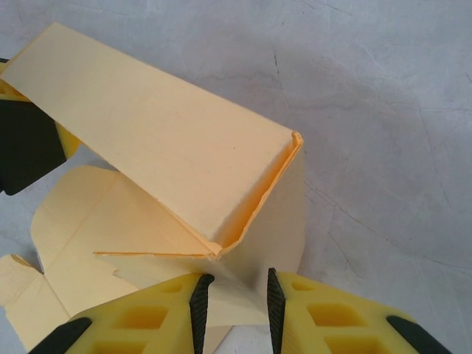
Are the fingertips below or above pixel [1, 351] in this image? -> above
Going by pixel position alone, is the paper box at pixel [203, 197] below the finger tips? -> no
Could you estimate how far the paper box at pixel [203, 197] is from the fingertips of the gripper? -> approx 3.4 centimetres
